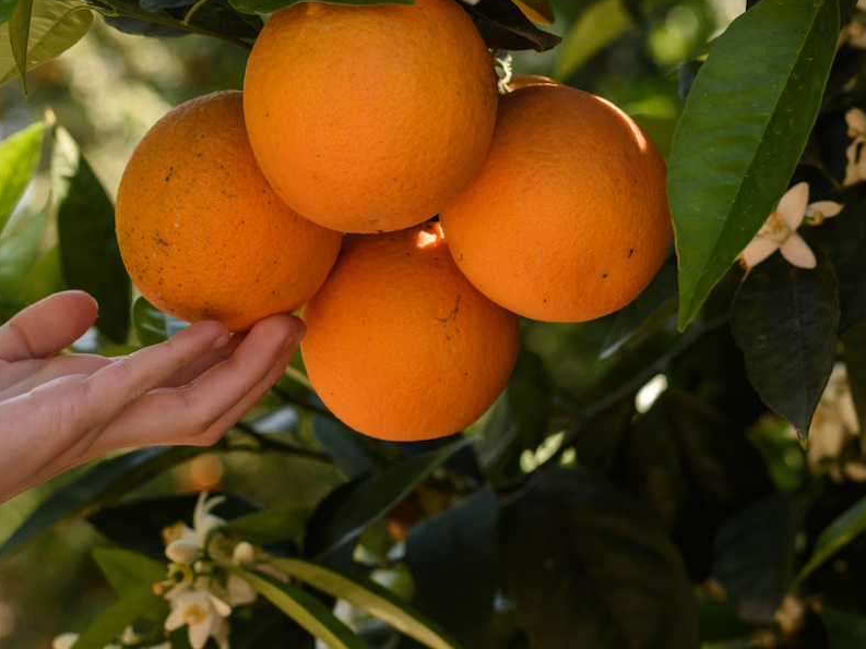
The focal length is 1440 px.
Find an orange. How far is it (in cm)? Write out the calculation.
Pixel: (371, 109)
Endpoints: (253, 151), (489, 62)
Apparent span = √((489 − 253)² + (151 − 62)²) = 252 px
Physical span ≈ 7.6 cm
Depth = focal length × physical span / apparent span = 1440 × 7.6 / 252 = 43.4 cm
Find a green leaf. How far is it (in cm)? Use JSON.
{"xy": [746, 130], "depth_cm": 41.9}
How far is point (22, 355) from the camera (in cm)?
57.5
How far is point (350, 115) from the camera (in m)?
0.429
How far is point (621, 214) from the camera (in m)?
0.468
